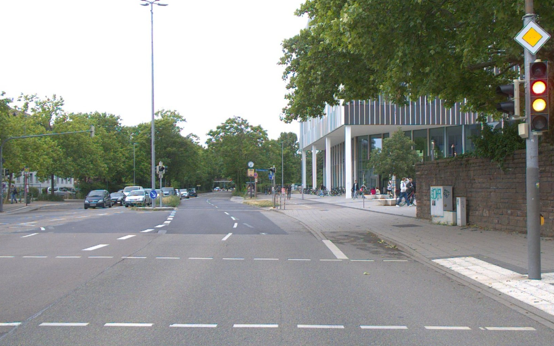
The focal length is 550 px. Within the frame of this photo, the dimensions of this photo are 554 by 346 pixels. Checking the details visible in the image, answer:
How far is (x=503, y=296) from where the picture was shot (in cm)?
781

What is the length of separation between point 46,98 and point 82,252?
61695mm

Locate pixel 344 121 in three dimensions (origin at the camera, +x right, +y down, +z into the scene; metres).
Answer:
(7.75, -5.68, 63.48)

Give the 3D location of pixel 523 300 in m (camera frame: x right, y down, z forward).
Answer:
(3.38, 1.66, 7.49)

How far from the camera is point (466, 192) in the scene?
1929 centimetres

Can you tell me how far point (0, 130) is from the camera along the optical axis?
44.6 meters

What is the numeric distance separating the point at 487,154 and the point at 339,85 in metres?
5.97

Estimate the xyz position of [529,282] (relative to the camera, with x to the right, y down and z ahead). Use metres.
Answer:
(4.02, 1.66, 8.66)

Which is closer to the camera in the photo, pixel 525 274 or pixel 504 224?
pixel 525 274

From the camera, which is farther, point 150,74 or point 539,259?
point 150,74

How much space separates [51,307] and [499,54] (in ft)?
34.4

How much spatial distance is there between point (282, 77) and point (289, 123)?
1667 millimetres

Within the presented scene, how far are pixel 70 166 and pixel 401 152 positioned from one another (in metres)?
40.7

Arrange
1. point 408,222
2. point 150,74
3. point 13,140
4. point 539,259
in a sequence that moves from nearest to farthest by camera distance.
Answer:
1. point 539,259
2. point 408,222
3. point 150,74
4. point 13,140

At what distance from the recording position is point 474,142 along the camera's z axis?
1721cm

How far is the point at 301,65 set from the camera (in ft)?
59.8

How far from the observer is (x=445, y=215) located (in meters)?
20.0

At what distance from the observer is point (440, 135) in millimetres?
79064

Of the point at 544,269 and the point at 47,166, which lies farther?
the point at 47,166

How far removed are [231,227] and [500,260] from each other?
1277 cm

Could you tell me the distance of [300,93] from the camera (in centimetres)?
1969

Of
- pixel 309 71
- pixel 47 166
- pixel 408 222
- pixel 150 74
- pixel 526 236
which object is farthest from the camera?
pixel 47 166

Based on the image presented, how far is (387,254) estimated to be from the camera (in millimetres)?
13115
